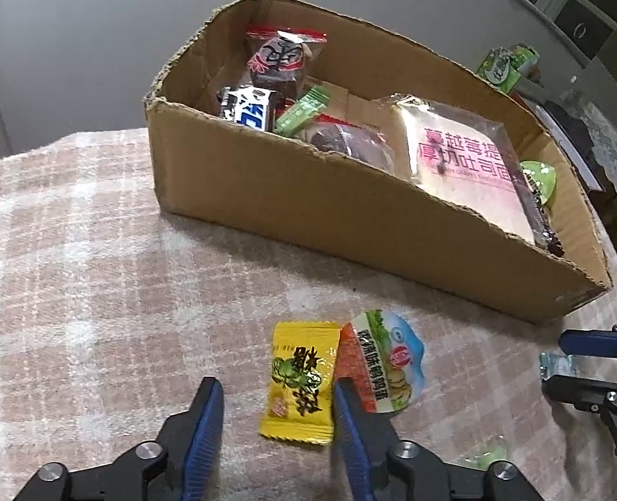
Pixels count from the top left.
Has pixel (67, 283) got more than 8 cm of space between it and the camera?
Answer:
Yep
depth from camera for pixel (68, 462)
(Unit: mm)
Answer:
Approximately 83 mm
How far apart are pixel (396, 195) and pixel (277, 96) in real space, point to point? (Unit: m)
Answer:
Approximately 0.098 m
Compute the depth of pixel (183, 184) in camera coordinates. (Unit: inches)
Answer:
Approximately 5.1 in
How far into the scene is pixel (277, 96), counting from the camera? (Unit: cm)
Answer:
Approximately 17.2 cm
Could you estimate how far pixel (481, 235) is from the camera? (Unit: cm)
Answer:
Approximately 12.3 cm
